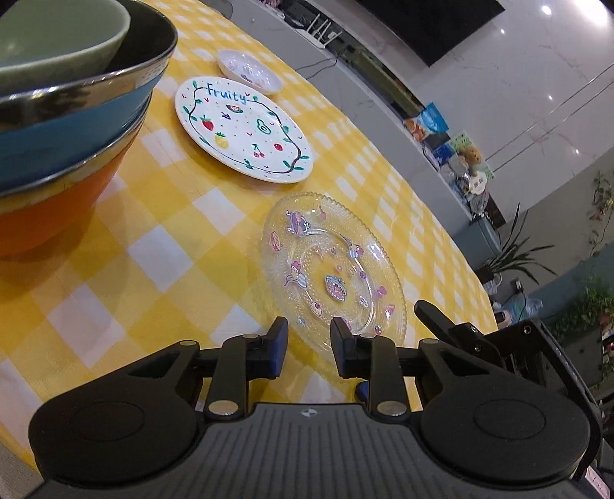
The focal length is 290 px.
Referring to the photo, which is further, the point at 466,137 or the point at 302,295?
the point at 466,137

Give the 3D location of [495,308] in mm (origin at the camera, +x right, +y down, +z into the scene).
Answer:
(1480, 413, 1881)

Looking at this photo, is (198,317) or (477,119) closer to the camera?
(198,317)

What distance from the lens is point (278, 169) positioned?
0.23 m

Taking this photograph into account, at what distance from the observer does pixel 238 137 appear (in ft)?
0.70

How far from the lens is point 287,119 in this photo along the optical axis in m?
0.28

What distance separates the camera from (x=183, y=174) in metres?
0.17

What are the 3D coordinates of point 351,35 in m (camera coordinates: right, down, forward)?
(0.258, -1.301, 1.310)

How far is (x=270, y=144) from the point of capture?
240mm

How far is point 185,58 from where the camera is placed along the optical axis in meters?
0.23

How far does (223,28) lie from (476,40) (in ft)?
5.08

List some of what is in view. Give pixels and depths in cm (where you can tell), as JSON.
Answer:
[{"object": "glass plate", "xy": [333, 271]}, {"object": "yellow checked tablecloth", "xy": [127, 246], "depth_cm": 12.1}, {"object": "small white dish", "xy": [248, 72], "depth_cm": 30.2}]

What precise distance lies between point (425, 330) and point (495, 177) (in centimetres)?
170.9

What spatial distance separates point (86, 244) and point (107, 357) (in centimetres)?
5.4

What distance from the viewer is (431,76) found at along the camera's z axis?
1302mm

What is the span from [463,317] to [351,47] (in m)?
1.66

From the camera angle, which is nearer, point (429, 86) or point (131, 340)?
point (131, 340)

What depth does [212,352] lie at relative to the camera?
9.2 centimetres
